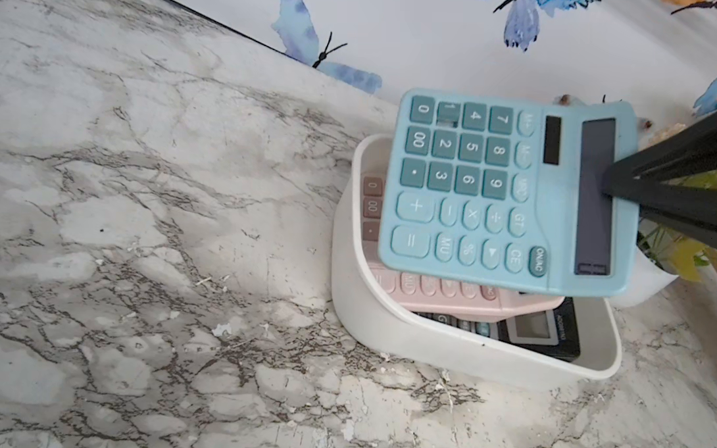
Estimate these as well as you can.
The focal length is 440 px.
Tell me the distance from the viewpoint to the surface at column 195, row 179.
The depth is 0.334 m.
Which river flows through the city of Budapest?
The Danube
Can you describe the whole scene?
A white bin with rounded corners sits on a white and grey marble-patterned surface, with calculators in pink and black inside it and a light blue one on top or held just above. A dark gripper reaches in from the right. Behind, there is a white backdrop decorated with colourful butterflies.
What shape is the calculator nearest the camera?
It is a rectangle with rounded corners.
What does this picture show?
A dark gripper is at a light blue calculator above a white bin that holds a pink calculator and a black one, on a marble-patterned surface.
